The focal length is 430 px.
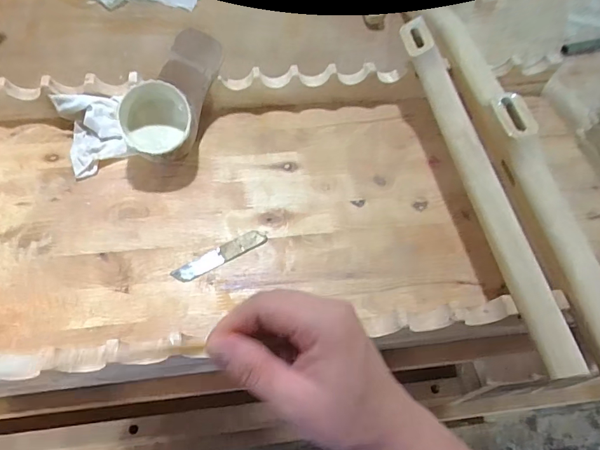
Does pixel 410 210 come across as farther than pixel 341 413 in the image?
Yes

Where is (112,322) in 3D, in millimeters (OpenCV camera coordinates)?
(-179, 93, 403)

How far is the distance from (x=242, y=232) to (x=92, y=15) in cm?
48.5

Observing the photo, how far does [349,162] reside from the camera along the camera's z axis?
1.722 feet

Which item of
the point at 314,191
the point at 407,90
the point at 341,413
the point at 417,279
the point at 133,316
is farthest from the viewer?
the point at 407,90

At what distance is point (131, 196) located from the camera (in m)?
0.478

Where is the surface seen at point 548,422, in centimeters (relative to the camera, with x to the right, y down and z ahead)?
(31.8, 25.4, 57.0)

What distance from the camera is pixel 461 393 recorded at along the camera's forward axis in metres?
0.496

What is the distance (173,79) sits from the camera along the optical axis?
49.9 centimetres

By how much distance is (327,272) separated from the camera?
0.447m

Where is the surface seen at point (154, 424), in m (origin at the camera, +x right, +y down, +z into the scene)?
(-0.156, 0.215, 0.457)

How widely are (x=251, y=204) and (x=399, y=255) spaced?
170 millimetres

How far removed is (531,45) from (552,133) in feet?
1.423

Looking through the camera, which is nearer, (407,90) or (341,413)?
(341,413)

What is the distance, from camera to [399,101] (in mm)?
581

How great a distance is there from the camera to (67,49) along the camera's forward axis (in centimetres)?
63.6

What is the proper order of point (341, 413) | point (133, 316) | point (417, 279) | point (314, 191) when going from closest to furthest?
1. point (341, 413)
2. point (133, 316)
3. point (417, 279)
4. point (314, 191)

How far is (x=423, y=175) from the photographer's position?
1.723 feet

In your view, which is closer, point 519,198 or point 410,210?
point 519,198

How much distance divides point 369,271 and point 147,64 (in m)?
0.447

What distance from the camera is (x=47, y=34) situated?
0.649 m

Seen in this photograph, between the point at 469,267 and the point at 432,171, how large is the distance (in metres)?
0.129

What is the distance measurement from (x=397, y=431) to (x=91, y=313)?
12.15 inches
